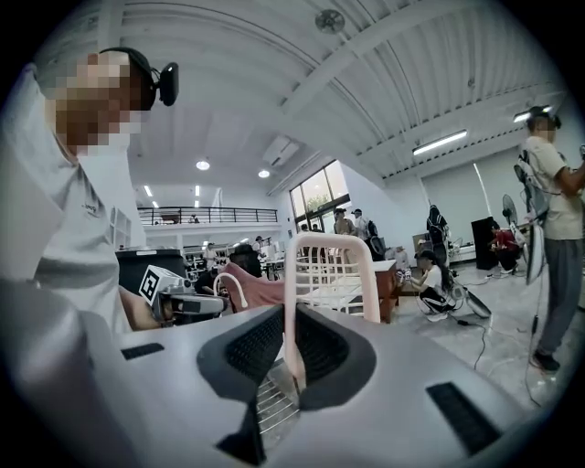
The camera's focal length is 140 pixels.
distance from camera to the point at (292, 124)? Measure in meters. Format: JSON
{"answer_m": 1.428}
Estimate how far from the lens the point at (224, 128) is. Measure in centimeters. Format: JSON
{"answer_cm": 377.0}
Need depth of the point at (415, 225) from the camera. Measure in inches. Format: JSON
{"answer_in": 124.5}
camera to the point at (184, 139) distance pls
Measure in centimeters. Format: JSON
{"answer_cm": 357.3}
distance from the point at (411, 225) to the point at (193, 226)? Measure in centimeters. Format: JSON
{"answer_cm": 772.3}
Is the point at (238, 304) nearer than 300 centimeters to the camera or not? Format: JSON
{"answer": true}
